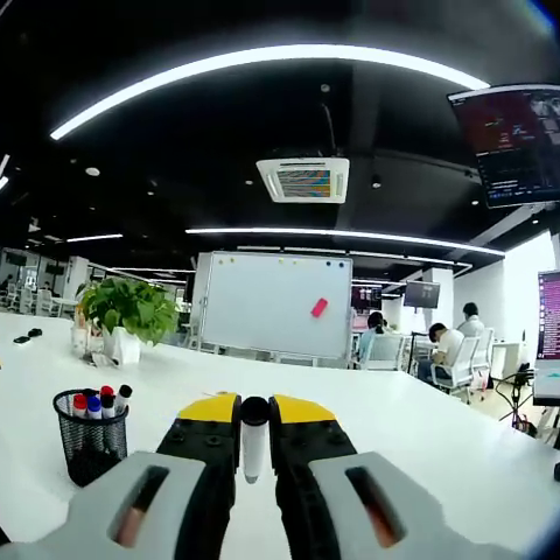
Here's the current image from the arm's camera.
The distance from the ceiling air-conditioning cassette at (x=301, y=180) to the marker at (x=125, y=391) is 273.1 cm.
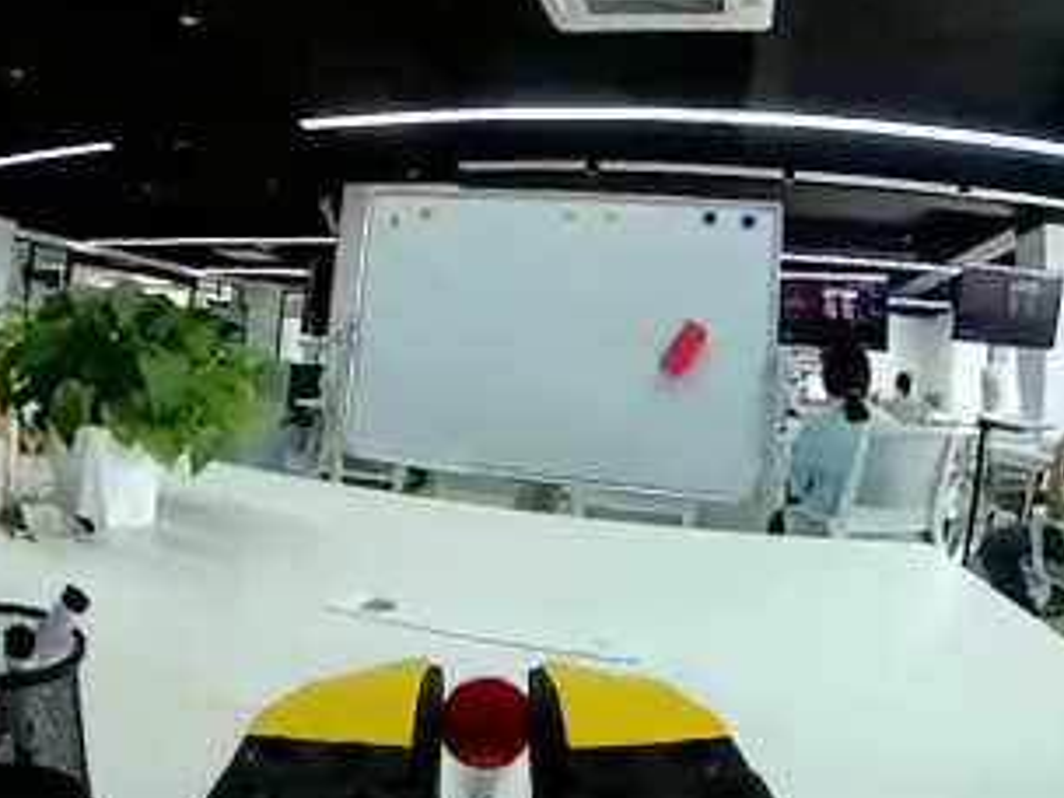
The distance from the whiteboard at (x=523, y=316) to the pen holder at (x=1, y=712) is 133.4 cm.
